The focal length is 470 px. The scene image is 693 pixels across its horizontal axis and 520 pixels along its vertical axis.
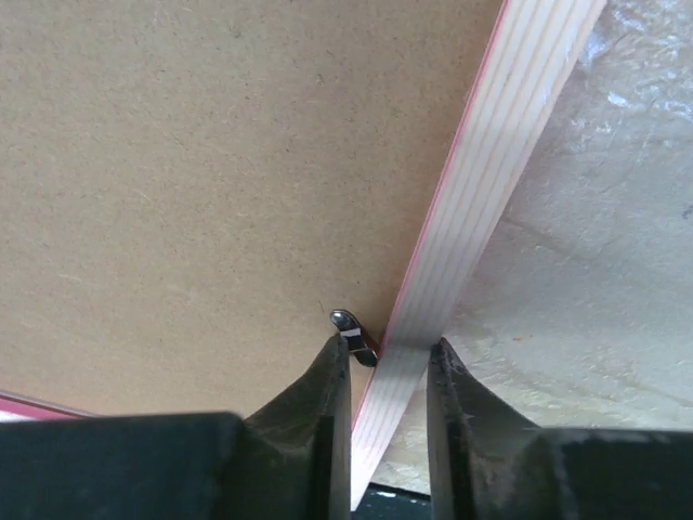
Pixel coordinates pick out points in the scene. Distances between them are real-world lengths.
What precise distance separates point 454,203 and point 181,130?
0.072 m

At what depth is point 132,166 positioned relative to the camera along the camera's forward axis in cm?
13.7

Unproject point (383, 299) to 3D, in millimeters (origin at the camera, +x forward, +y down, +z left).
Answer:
(149, 13, -12)

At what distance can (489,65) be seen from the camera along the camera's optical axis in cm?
8.9

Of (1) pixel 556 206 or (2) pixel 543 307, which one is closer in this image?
(1) pixel 556 206

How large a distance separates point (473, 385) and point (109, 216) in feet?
0.394

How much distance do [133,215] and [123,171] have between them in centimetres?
1.6

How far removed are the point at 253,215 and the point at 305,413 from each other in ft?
0.227

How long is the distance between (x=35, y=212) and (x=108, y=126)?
50 millimetres

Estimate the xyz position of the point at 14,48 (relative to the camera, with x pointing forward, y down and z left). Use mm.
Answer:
(121, -50, 78)

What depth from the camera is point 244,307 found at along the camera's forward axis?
0.547 ft

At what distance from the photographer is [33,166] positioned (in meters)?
0.145

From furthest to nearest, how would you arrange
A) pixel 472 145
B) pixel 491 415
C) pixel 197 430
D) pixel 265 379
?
pixel 265 379, pixel 472 145, pixel 491 415, pixel 197 430

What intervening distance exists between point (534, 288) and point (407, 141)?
59 mm

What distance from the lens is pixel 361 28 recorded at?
0.322ft

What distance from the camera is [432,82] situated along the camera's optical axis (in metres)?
0.102

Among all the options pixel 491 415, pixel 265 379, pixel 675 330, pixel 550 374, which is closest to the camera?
pixel 491 415

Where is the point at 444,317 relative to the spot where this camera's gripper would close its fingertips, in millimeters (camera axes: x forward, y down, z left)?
(-12, -11, -14)

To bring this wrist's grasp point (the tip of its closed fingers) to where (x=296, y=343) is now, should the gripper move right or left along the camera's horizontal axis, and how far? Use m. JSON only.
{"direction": "left", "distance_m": 0.033}

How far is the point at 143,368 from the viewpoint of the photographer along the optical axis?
210 millimetres

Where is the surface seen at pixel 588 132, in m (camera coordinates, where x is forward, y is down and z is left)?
(0.101, -0.029, -0.055)

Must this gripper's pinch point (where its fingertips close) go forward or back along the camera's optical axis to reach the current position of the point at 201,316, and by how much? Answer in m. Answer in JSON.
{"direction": "forward", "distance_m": 0.030}

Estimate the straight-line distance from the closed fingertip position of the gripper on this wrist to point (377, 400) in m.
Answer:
0.028

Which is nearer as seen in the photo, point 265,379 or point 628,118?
point 628,118

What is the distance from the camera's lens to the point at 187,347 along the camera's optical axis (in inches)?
7.56

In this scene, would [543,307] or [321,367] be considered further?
[543,307]

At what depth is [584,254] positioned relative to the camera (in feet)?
0.399
